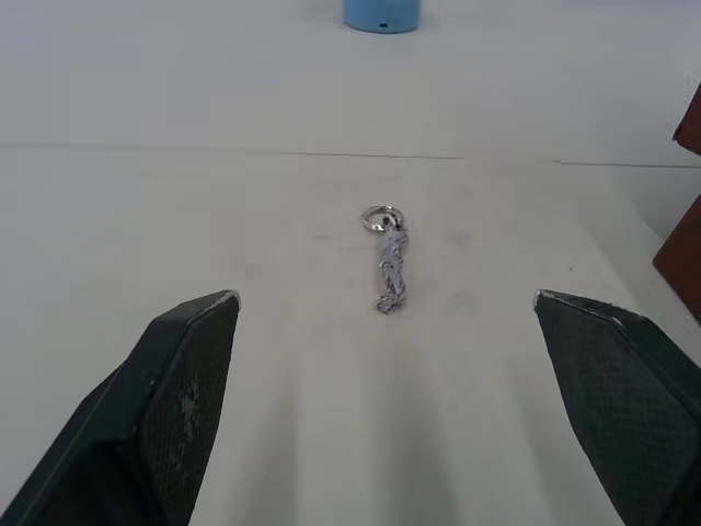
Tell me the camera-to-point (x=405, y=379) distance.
5.9 inches

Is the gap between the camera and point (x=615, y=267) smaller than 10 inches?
Yes

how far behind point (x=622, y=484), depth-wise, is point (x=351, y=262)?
4.9 inches

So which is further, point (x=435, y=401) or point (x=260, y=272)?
Point (x=260, y=272)

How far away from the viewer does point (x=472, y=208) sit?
8.9 inches

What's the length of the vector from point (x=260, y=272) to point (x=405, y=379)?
3.1 inches

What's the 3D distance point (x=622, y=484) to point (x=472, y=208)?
6.7 inches

